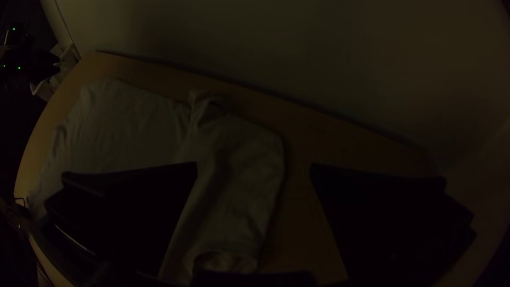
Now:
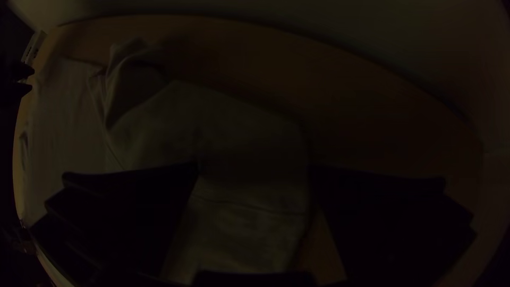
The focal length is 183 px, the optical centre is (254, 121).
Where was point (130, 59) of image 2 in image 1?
[210, 100]
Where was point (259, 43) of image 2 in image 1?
[263, 102]
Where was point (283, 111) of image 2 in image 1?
[273, 131]
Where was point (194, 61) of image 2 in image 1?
[233, 107]
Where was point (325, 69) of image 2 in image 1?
[292, 114]
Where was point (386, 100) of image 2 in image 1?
[323, 127]
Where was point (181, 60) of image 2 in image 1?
[227, 105]
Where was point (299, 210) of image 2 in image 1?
[280, 170]
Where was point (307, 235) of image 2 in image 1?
[284, 184]
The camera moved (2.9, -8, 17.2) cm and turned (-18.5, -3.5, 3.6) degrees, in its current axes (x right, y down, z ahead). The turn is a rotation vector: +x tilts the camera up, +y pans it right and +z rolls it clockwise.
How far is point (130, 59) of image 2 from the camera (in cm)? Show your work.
Match in image 1: (210, 100)
Lens distortion: too large to triangulate
Estimated depth ~ 10.4 cm
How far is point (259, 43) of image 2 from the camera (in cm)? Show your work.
Match in image 1: (263, 102)
Lens distortion: too large to triangulate
Estimated depth ~ 14.7 cm
